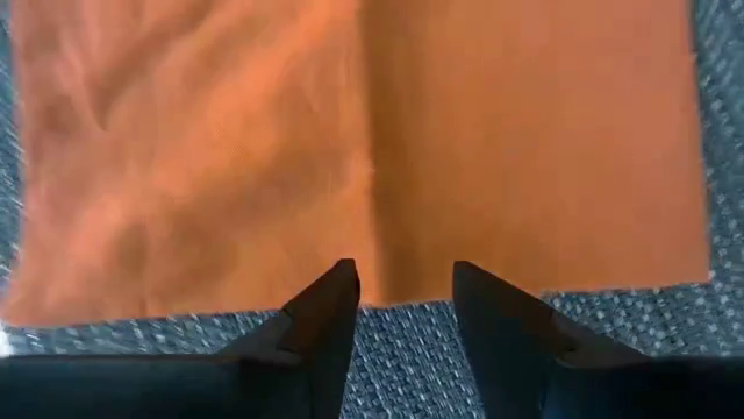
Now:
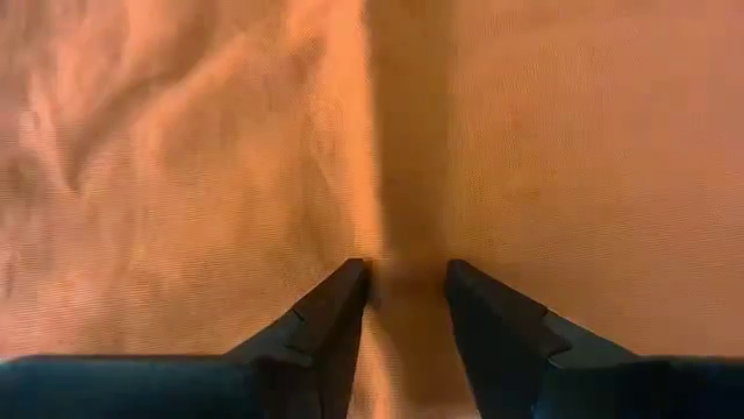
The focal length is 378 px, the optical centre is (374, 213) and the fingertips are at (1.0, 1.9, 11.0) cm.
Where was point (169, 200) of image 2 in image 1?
[182, 133]
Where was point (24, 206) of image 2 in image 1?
[61, 143]
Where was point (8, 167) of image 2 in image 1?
[46, 109]
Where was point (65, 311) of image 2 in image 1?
[99, 228]
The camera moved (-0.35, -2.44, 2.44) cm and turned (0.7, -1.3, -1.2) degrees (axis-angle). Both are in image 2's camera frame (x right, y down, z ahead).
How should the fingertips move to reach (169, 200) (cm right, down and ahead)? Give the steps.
Same point in image 1: (182, 133)
Lens distortion: small
Without the rotation = (182, 133) rotated by (-0.7, 1.3, 1.2) degrees = (195, 135)
Parallax in y = 135 - 200 = -65 px
Pixels from centre = 135 - 213 = -78 px
Depth = (focal length · move down - pixels from centre · move ahead) / parallax = (378 · (-2.44) - (-78) · 2.44) / (-65) = (-922.32 - (-190.32)) / (-65) = -732 / (-65) = 11.3 cm
Right of the camera = (x - centre x) · depth / focal length = (169 - 374) · 11.3 / 378 = -6.1 cm
Down from the camera = (y - centre y) · depth / focal length = (200 - 213) · 11.3 / 378 = -0.4 cm
Offset = (right, down, depth) - fingertips = (-6.1, -0.4, 11.3) - (1.0, 1.9, 11.0) = (-7.1, -2.3, 0.3) cm
Between the fingers? no
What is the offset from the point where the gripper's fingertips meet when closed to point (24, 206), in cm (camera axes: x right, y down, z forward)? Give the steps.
Same point in image 1: (61, 143)
Lens distortion: small
Without the rotation = (61, 143) rotated by (-0.7, 1.3, 1.2) degrees = (77, 143)
Parallax in y = 143 - 206 = -63 px
Pixels from centre = 143 - 213 = -70 px
Depth = (focal length · move down - pixels from centre · move ahead) / parallax = (378 · (-2.44) - (-70) · 2.44) / (-63) = (-922.32 - (-170.8)) / (-63) = -751.52 / (-63) = 11.9 cm
Right of the camera ≈ -11.2 cm
Down from the camera ≈ -0.2 cm
Offset = (right, down, depth) - fingertips = (-11.2, -0.2, 11.9) - (1.0, 1.9, 11.0) = (-12.2, -2.1, 0.9) cm
Between the fingers? no
